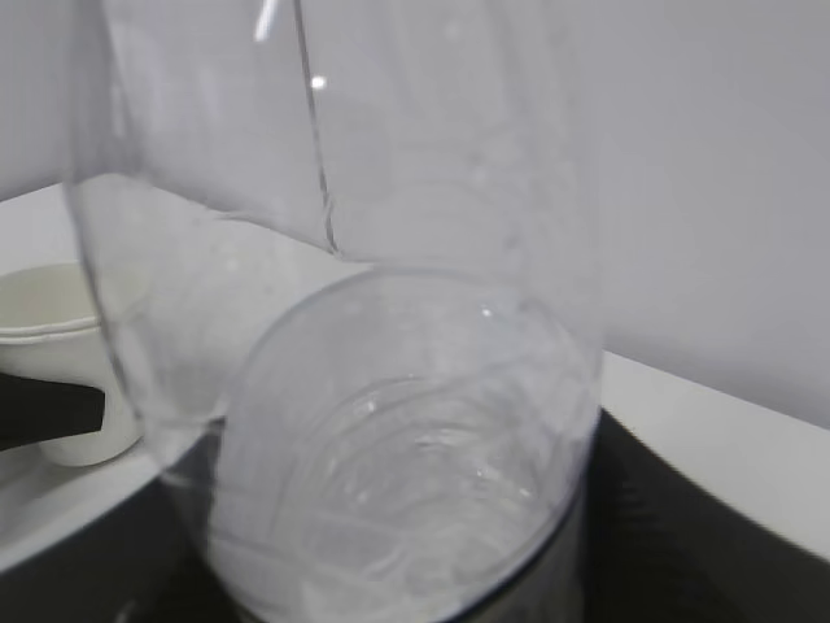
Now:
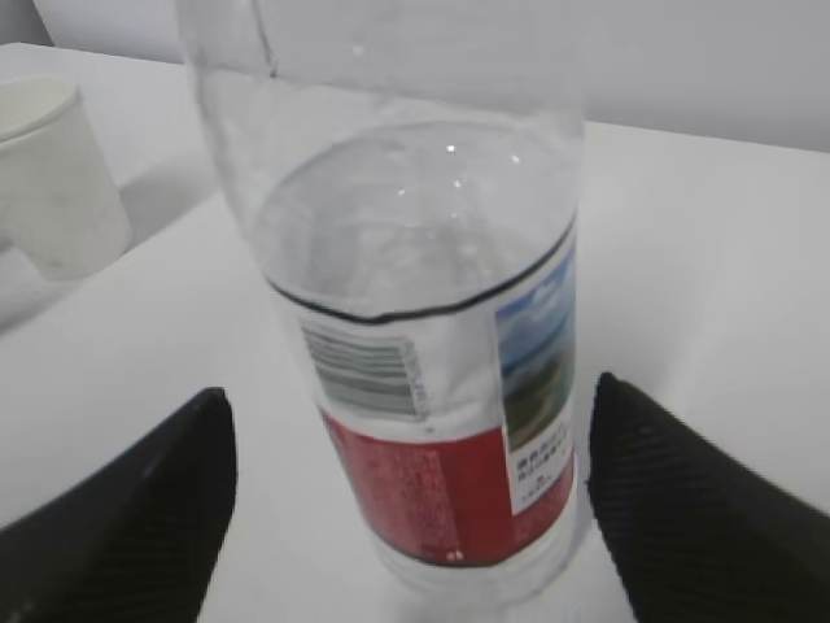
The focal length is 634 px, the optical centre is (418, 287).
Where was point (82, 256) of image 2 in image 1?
[95, 445]
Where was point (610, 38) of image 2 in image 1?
[654, 293]
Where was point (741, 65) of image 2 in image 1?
[790, 346]
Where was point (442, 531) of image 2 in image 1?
out of view
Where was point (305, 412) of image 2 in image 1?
out of view
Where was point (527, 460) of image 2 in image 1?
out of view
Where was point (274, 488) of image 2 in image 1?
out of view
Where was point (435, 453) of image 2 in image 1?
out of view
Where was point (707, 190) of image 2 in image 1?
[748, 480]
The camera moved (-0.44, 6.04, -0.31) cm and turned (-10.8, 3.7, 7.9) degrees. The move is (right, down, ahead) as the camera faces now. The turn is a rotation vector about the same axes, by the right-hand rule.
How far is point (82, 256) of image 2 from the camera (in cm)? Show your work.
In image 1: (95, 445)
Lens distortion: small
Corrected for the turn = (95, 445) rotated by (10.8, -3.7, -7.9) degrees = (71, 371)
Shift in y = 371 - 256 = 115 px
Pixels from centre = 371 - 287 = 84 px
Depth = (focal length * move down - pixels from centre * move ahead) / shift = (634 * 6.04 - 84 * (-0.31)) / 115 = (3829.36 - (-26.04)) / 115 = 3855.4 / 115 = 33.5 cm
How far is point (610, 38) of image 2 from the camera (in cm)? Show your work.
In image 1: (654, 293)
Lens distortion: small
Corrected for the turn = (654, 293) rotated by (10.8, -3.7, -7.9) degrees = (603, 144)
Shift in y = 144 - 38 = 106 px
Pixels from centre = 144 - 287 = -143 px
Depth = (focal length * move down - pixels from centre * move ahead) / shift = (634 * 6.04 - (-143) * (-0.31)) / 106 = (3829.36 - 44.33) / 106 = 3785.03 / 106 = 35.7 cm
